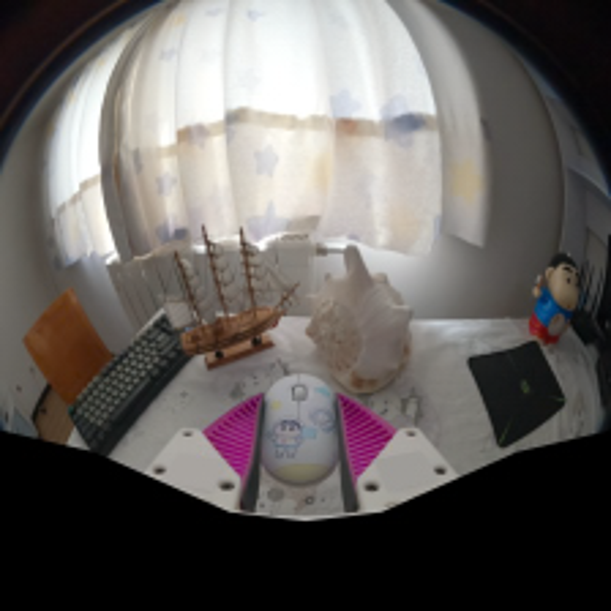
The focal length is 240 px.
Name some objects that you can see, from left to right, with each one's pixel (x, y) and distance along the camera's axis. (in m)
1. white radiator: [140, 285]; 0.732 m
2. wooden model ship: [233, 320]; 0.384 m
3. large white seashell: [361, 328]; 0.325 m

